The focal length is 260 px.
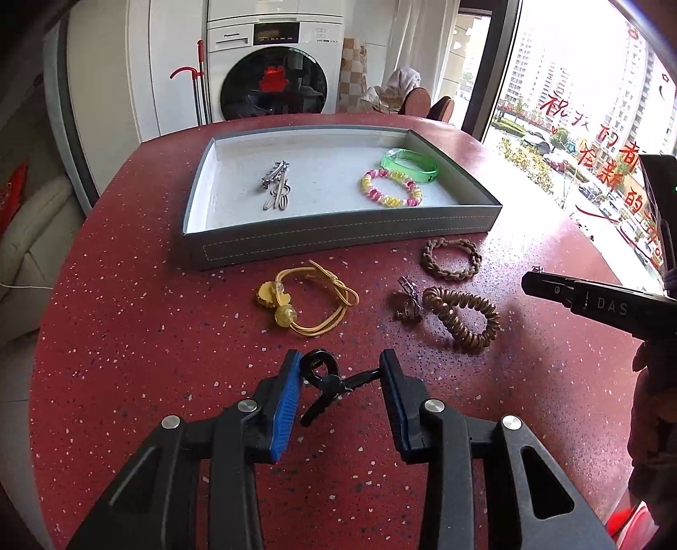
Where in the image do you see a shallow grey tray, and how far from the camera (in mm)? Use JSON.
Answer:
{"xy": [338, 241], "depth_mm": 198}

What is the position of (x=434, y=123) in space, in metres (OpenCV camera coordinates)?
(0.227, -0.404, 0.515)

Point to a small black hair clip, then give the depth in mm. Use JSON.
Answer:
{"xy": [326, 380], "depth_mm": 109}

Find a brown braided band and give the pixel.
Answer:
[450, 258]

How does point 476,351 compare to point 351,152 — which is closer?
point 476,351

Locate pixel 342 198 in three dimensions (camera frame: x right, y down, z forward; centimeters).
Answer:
(0.1, -8.9, 24.4)

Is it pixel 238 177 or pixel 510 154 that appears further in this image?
pixel 510 154

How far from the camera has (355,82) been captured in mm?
1018

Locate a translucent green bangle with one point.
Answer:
(408, 163)

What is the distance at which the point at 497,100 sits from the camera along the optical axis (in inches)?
29.60

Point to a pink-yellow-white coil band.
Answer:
[391, 188]

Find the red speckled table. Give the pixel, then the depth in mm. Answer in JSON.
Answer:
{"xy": [126, 296], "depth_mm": 157}

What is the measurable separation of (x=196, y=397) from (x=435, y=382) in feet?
0.466

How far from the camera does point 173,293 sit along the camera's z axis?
164 millimetres

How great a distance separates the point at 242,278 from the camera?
17.9cm

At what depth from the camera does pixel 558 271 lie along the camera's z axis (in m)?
0.230

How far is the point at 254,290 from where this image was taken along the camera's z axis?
0.173 m

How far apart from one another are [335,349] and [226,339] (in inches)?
2.68

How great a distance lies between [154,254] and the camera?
0.611ft

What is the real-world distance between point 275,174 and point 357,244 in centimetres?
12.8

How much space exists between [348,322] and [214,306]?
9.1cm

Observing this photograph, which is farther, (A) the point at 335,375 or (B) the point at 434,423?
(A) the point at 335,375

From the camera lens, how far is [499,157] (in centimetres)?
44.2
